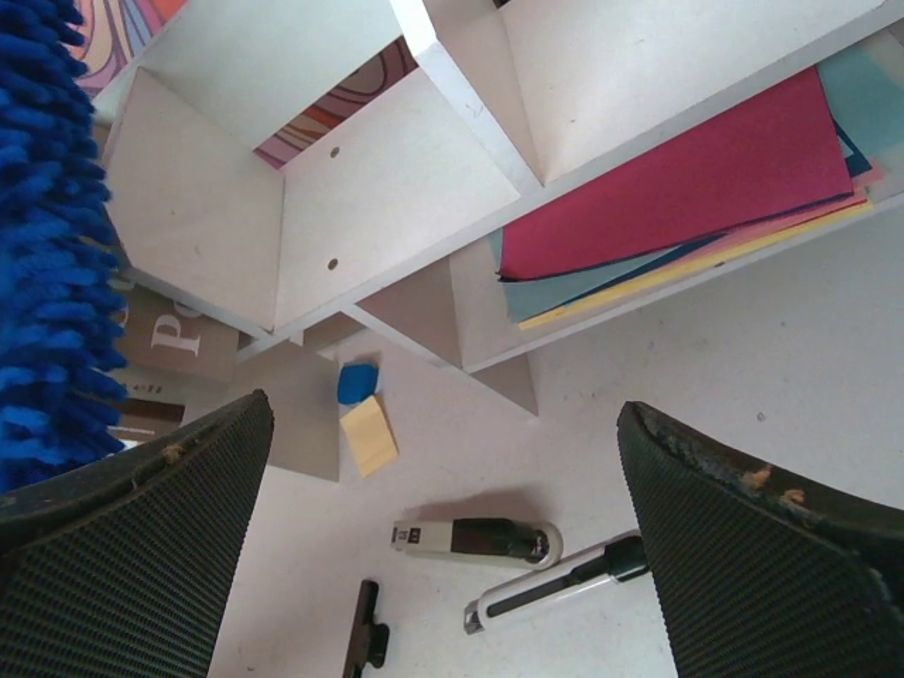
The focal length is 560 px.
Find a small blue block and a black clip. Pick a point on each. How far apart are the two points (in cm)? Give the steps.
Small blue block: at (356, 377), depth: about 62.7 cm
Black clip: at (369, 641), depth: about 49.3 cm
Gap across the image: about 22.9 cm
Depth gap = 62.7 - 49.3 = 13.4 cm
Total distance = sqrt(gap across the image^2 + depth gap^2) = sqrt(22.9^2 + 13.4^2) = 26.5 cm
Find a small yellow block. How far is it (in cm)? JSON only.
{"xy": [365, 427], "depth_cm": 60.6}
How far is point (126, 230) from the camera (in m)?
0.278
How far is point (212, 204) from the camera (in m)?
0.335
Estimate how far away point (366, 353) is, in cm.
66.0
